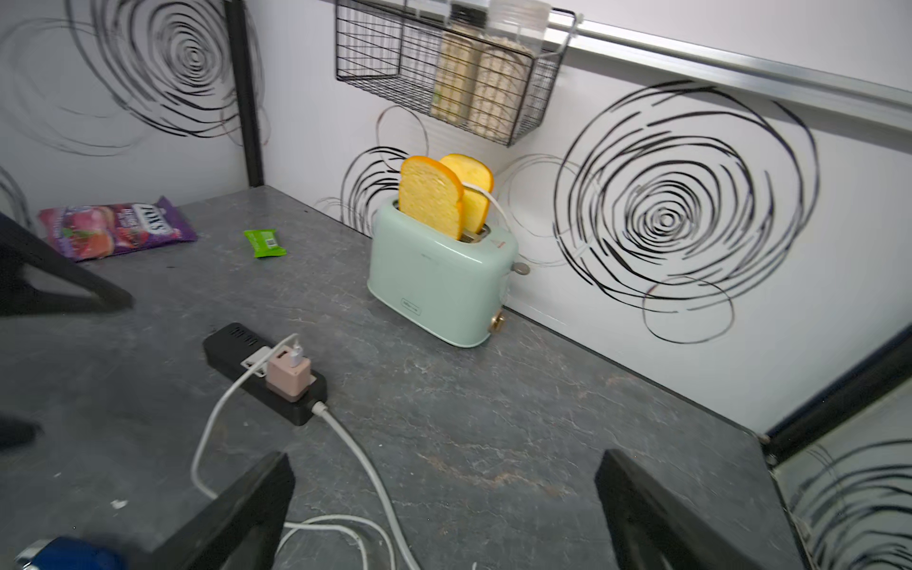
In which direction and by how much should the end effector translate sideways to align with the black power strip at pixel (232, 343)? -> 0.269m left
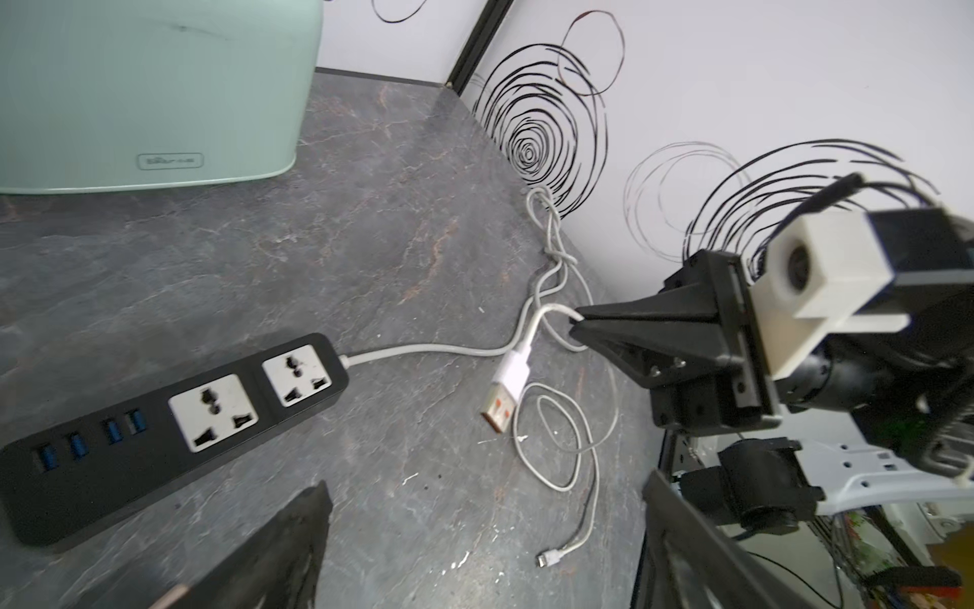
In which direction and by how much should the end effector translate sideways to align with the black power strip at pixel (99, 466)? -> 0.190m left
